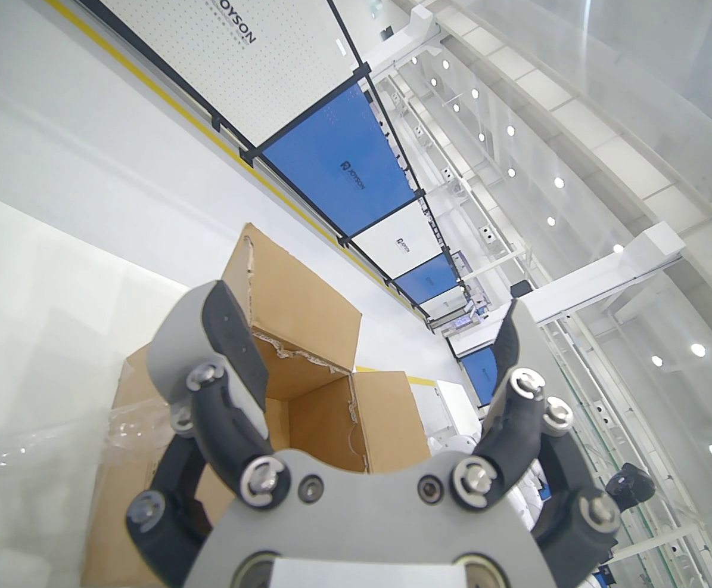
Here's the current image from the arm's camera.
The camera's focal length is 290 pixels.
(1) Which is at less depth: point (320, 271) or point (106, 274)? Tell me briefly.
Solution: Point (106, 274), I think.
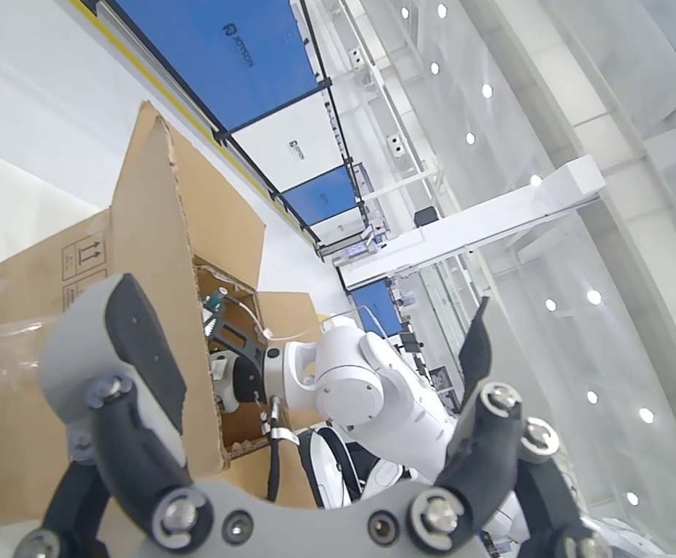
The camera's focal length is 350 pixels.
(2) Which is at less depth: point (367, 291) or point (323, 175)? Tell me briefly.
Solution: Point (323, 175), I think.
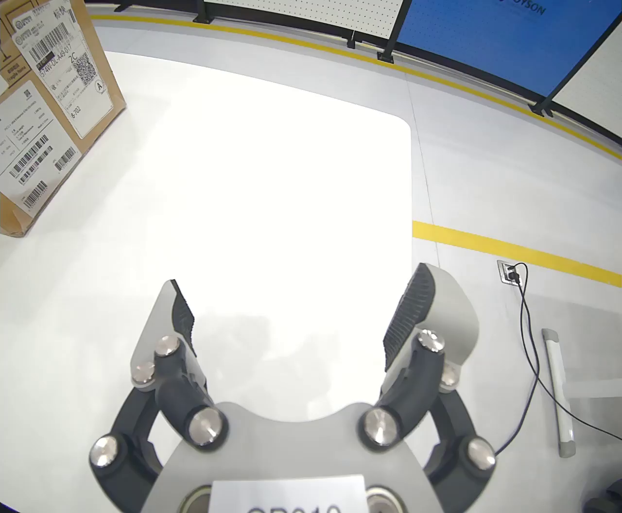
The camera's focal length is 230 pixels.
(3) Which is at less depth: point (526, 264) or point (248, 331)? Tell me briefly.
Solution: Point (248, 331), I think.
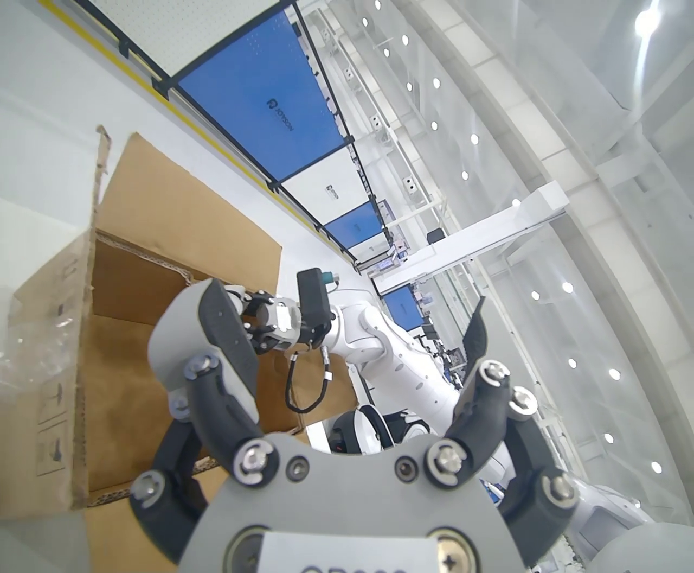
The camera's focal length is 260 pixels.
(4) Which is at less depth: point (535, 244) or point (173, 279)? Tell me briefly.
Solution: Point (173, 279), I think.
